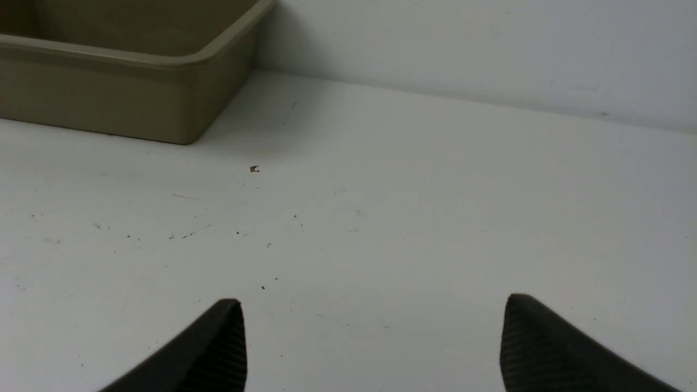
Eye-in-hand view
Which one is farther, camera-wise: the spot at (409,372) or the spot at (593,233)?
The spot at (593,233)
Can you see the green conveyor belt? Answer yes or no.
No
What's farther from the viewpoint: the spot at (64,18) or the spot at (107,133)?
The spot at (64,18)
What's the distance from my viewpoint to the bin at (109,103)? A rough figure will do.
Approximately 41 cm
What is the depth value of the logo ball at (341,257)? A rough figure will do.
I don't see a logo ball.
